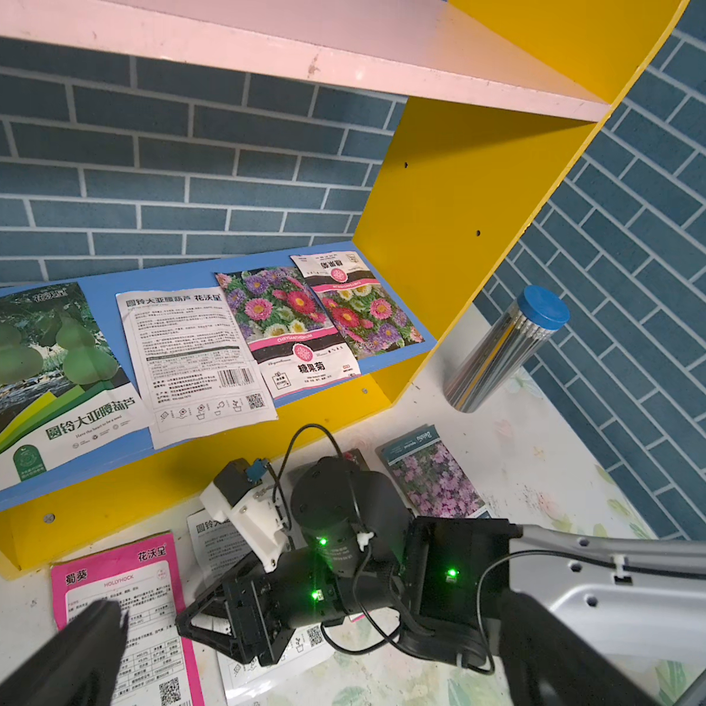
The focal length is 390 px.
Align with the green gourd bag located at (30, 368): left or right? left
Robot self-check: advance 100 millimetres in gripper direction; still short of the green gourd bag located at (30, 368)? Yes.
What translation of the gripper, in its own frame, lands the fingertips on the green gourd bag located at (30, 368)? 226 millimetres to the left, 50 millimetres down, 228 millimetres forward.
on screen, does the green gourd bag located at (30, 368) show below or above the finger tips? Above.
